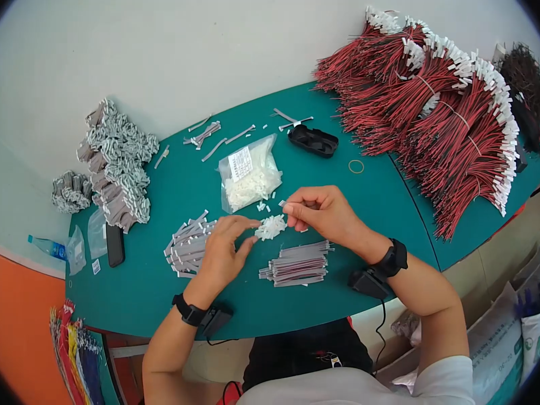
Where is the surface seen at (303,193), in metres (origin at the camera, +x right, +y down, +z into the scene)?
(0.047, -0.013, 0.288)

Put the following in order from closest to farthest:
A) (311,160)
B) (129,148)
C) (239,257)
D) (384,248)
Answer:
(384,248) → (239,257) → (311,160) → (129,148)

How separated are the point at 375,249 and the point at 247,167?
0.268 meters

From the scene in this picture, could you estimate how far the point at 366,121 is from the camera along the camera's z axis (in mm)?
398

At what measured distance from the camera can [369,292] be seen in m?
0.262

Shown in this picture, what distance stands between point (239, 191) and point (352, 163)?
24.0 centimetres

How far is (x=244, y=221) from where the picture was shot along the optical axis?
342mm

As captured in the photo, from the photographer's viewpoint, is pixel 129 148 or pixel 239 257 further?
pixel 129 148

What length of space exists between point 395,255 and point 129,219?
1.929 feet

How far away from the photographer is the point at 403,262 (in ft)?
0.763

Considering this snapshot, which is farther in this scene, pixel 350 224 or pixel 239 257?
pixel 239 257

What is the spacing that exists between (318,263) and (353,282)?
84 millimetres

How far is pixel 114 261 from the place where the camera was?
0.448 meters

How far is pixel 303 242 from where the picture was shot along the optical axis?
0.369 metres

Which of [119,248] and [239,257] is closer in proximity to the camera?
[239,257]

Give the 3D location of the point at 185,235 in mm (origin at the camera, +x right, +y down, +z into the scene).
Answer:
(-180, 71, 412)

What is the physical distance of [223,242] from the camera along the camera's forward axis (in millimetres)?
304

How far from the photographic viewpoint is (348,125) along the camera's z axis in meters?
0.428

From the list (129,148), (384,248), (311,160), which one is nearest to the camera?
(384,248)

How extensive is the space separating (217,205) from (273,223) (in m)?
0.141

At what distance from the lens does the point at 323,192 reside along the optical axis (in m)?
0.275

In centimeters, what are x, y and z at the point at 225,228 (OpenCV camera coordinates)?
(-7.0, 4.1, 32.4)

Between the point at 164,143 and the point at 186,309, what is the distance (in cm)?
53.2
